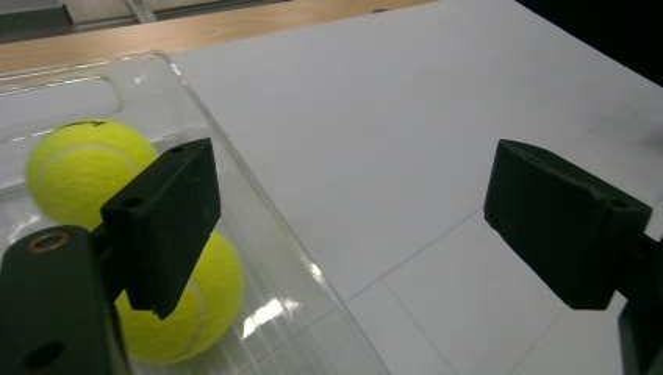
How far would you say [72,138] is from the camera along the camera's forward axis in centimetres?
17.5

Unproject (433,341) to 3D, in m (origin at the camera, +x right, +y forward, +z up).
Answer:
(0.065, 0.213, -0.097)

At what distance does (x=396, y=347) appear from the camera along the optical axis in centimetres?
20.6

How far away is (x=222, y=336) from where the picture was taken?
0.192m

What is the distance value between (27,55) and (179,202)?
1.315ft

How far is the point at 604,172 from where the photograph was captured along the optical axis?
351mm

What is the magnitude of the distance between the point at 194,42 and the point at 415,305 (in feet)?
1.225

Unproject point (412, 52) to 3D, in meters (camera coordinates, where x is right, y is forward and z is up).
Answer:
(0.101, 0.426, 0.170)

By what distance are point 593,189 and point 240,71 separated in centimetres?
33.6

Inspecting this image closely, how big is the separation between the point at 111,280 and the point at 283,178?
0.667 ft

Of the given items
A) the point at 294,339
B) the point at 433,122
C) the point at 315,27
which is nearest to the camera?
the point at 294,339

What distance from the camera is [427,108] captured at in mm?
360

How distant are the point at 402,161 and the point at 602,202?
24.1 cm

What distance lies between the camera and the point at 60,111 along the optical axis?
27.2 centimetres

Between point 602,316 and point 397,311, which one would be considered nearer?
point 397,311

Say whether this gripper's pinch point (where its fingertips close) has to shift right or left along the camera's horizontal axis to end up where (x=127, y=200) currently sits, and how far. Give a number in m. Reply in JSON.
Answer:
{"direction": "left", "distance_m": 0.046}

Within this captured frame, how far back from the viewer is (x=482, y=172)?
0.316 metres

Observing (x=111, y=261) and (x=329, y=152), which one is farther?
(x=329, y=152)

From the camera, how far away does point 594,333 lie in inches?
9.38

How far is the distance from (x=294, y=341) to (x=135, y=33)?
389 millimetres

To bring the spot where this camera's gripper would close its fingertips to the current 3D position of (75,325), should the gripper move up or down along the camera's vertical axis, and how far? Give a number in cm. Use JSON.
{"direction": "down", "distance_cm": 2.4}

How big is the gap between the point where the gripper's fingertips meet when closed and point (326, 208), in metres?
0.152

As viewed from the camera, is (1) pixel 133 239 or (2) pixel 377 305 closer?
(1) pixel 133 239

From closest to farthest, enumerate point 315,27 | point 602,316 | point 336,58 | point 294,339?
point 294,339 < point 602,316 < point 336,58 < point 315,27

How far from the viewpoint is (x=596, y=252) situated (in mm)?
68

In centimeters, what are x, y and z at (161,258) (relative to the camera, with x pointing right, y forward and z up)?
(-3.6, 7.1, -1.5)

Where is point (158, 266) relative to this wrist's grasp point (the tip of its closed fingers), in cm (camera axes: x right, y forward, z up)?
(-4.1, -3.7, -2.1)
